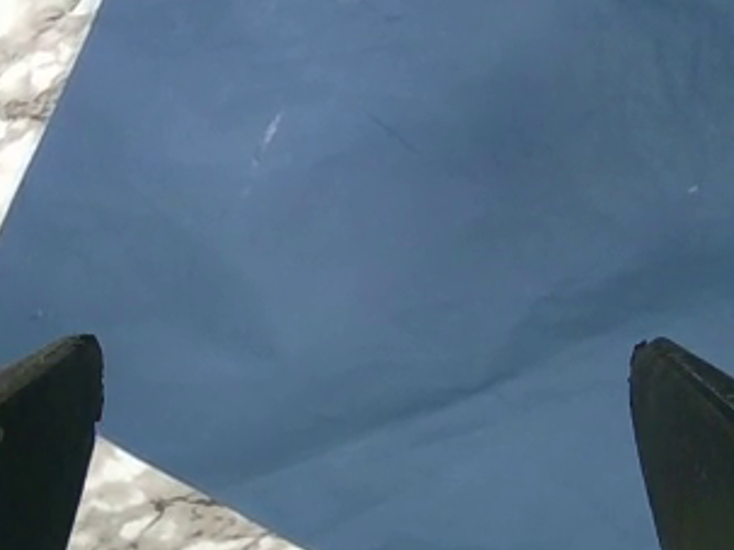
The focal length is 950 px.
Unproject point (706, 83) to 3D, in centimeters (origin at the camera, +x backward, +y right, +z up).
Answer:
(-30.2, 11.1, 6.2)

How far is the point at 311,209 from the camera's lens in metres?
0.321

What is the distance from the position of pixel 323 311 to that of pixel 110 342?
7.6cm

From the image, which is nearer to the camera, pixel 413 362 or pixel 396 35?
pixel 396 35

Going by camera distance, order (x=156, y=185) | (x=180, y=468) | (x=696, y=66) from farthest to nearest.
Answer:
1. (x=180, y=468)
2. (x=156, y=185)
3. (x=696, y=66)

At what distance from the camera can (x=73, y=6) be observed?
1.032ft

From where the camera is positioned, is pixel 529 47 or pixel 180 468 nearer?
pixel 529 47

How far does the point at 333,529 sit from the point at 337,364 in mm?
62

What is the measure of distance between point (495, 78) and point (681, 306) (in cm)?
10.0

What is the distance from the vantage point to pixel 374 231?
32.1cm

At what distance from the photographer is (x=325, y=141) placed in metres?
0.316

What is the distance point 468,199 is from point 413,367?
61 millimetres

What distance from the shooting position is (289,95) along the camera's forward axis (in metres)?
0.314

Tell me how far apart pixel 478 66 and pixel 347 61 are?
0.043 meters

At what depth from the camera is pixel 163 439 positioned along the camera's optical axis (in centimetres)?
34.4

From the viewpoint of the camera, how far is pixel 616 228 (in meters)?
0.315

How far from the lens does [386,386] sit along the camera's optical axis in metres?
0.333

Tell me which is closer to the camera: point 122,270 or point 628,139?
point 628,139

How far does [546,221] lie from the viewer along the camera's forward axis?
1.036 ft

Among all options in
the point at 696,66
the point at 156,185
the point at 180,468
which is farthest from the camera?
the point at 180,468

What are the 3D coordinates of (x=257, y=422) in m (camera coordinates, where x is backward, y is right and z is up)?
(-0.339, -0.038, -0.052)

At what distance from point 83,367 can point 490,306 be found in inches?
7.72

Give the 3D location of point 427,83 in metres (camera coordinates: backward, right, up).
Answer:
(-0.309, 0.020, 0.063)
